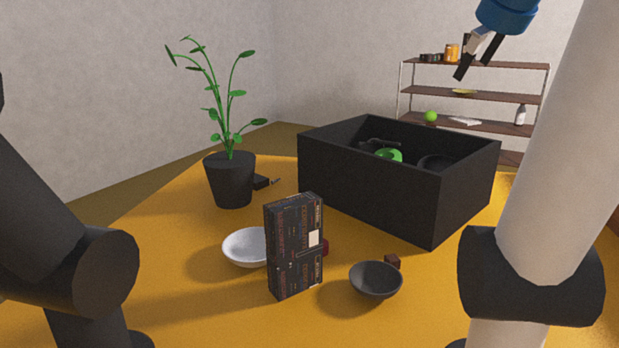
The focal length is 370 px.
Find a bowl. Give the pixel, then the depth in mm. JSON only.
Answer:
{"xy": [246, 247], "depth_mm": 765}

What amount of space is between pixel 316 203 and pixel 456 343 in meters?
0.281

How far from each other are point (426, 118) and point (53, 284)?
2.329m

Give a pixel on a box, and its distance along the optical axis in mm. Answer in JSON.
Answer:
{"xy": [293, 244], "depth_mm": 599}

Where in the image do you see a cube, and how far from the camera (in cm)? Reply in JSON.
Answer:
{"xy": [393, 260], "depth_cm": 69.0}

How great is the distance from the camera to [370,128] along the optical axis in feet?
3.718

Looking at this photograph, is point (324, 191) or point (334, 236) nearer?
point (334, 236)

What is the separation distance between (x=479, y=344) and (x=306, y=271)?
298mm

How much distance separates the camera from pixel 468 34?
2243 millimetres

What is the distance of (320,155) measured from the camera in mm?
908

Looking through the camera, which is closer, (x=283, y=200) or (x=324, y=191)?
(x=283, y=200)

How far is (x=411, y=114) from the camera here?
2629 mm

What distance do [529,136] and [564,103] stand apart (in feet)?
7.117

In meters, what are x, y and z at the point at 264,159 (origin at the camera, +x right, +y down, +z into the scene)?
(-0.153, -0.051, 1.258)

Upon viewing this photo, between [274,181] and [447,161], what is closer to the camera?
[447,161]

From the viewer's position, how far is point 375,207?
826 mm

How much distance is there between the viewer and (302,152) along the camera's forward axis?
953 millimetres

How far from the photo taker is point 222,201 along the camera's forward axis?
91.9 centimetres

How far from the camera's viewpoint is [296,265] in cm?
61.9

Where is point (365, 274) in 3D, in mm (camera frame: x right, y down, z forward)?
(102, 184, 672)
